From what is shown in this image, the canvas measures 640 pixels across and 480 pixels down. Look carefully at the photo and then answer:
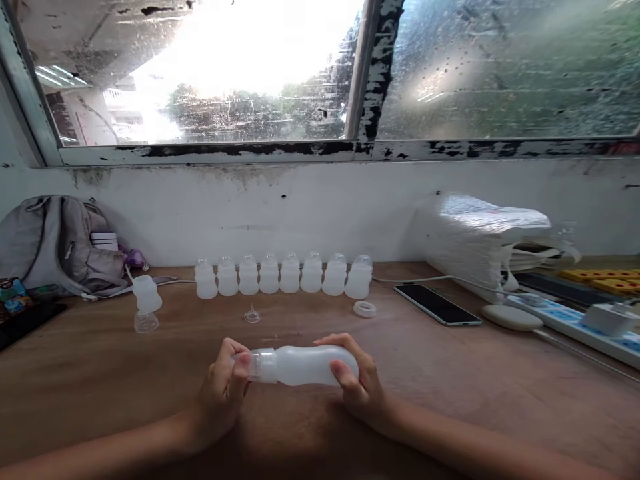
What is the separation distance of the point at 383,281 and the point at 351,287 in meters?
0.154

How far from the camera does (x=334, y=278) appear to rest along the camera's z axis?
553 mm

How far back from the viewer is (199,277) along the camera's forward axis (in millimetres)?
438

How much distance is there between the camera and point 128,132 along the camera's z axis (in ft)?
18.697

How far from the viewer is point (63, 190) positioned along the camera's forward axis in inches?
15.84

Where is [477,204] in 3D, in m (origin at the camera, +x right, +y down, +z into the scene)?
(0.380, -0.121, 0.721)

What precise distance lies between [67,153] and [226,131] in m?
0.474

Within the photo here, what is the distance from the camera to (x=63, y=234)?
37.8 centimetres

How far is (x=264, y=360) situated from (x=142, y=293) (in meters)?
0.317

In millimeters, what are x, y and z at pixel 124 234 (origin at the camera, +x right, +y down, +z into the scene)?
(-607, -25, 516)

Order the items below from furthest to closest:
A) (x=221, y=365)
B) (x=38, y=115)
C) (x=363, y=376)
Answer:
(x=38, y=115) > (x=363, y=376) > (x=221, y=365)

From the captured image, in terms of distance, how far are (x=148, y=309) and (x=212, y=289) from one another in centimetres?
14.9

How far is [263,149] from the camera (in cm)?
58.7

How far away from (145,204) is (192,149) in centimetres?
25.3

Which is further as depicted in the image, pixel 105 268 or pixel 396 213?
pixel 396 213

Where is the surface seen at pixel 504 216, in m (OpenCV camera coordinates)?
(0.357, -0.063, 0.596)

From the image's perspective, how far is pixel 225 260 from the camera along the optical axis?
1.500ft

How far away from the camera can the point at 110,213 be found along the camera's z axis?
1.569ft

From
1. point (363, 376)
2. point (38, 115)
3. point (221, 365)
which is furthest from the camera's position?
point (38, 115)

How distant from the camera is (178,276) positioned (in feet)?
1.779

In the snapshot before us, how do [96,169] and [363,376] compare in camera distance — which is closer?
[363,376]

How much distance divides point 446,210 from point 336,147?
0.368 m

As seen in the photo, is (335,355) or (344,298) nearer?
(335,355)
